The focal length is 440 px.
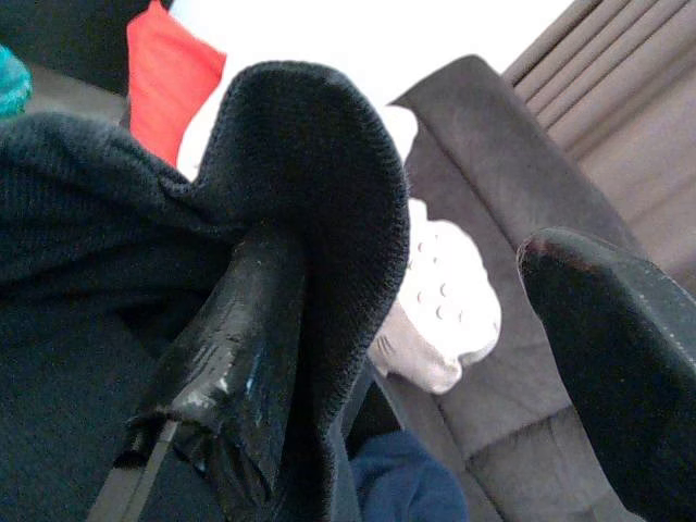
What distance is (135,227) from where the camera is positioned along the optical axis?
3.69 inches

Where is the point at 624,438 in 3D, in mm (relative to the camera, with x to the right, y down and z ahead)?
(42, 28, 65)

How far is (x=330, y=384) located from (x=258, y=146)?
0.048 metres

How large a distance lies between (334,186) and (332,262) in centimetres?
1.6

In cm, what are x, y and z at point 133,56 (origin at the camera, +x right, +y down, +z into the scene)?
(-35.0, -32.5, 72.0)

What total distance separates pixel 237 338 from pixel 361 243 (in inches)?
1.19

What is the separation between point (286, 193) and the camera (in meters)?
0.087

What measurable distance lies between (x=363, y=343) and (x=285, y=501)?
3.8cm

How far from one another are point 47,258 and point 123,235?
1.5 cm

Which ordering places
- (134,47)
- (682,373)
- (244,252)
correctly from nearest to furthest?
1. (682,373)
2. (244,252)
3. (134,47)

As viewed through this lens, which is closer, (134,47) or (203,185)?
(203,185)

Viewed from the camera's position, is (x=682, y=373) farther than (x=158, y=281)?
No

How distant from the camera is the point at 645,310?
0.206 feet

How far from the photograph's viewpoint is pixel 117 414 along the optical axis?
0.092 metres

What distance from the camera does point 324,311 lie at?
89 millimetres

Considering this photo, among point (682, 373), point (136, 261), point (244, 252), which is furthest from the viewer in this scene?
point (136, 261)

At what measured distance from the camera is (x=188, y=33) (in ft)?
2.494

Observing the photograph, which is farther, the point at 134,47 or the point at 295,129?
the point at 134,47

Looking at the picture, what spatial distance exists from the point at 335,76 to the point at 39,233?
64 millimetres

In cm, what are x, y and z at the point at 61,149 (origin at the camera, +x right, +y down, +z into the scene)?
(-5.0, -1.8, 7.6)

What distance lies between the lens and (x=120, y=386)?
9.6 centimetres

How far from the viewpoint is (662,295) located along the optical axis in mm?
66

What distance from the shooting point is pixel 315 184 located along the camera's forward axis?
0.271 ft
